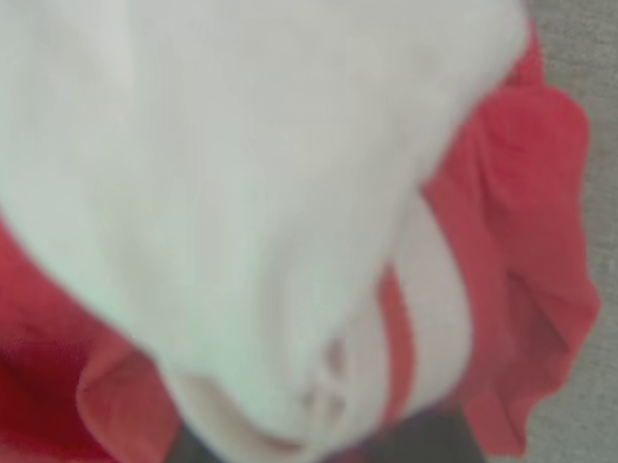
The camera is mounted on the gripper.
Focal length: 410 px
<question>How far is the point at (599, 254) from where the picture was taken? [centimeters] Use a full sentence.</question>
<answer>The point at (599, 254) sits 10.5 centimeters from the camera.</answer>
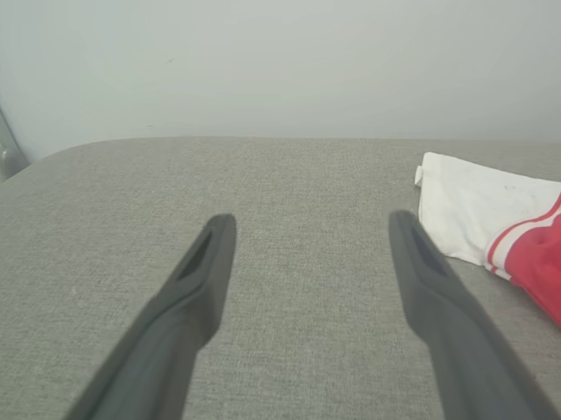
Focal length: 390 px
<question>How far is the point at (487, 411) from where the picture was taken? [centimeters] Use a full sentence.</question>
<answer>The point at (487, 411) sits 5.5 centimeters from the camera.</answer>
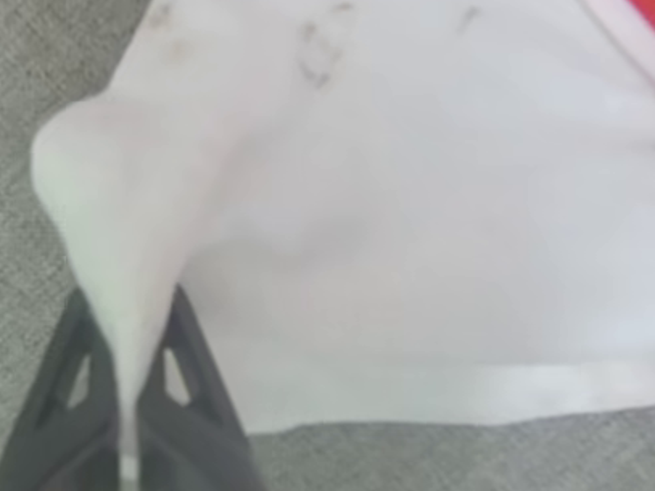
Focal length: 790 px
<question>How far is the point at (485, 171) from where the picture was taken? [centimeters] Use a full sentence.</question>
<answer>The point at (485, 171) sits 13.1 centimeters from the camera.</answer>
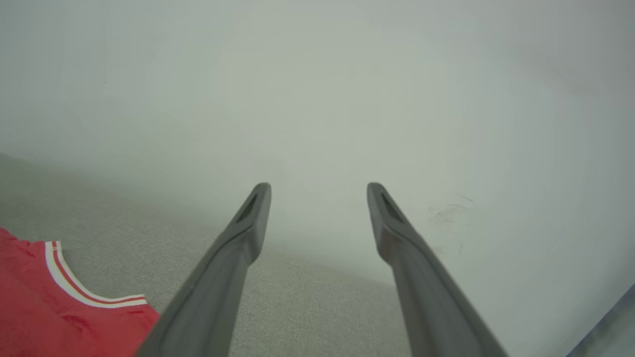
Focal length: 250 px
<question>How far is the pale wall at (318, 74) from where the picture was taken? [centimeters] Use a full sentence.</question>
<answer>The pale wall at (318, 74) sits 47.9 centimeters from the camera.</answer>
